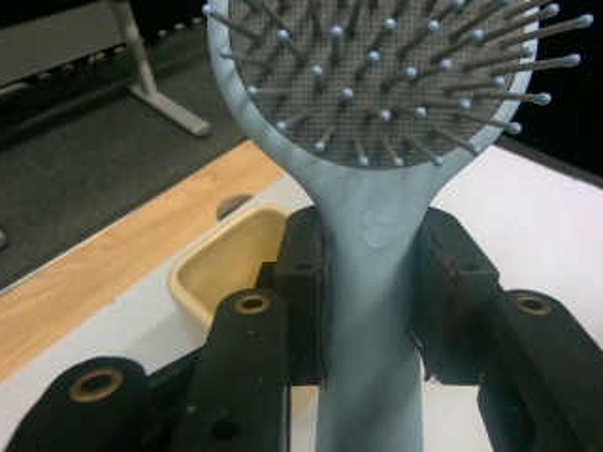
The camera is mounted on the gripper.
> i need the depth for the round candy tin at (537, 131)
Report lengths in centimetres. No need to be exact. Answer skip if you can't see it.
skip
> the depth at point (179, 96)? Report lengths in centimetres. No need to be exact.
176
